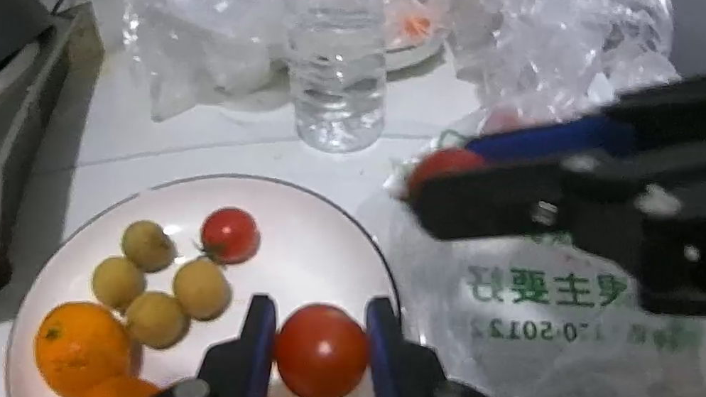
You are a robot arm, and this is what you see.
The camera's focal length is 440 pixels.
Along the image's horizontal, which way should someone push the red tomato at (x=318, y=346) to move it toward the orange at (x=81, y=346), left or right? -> Left
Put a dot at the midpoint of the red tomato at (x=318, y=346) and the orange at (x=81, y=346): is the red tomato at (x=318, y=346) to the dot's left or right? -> Right
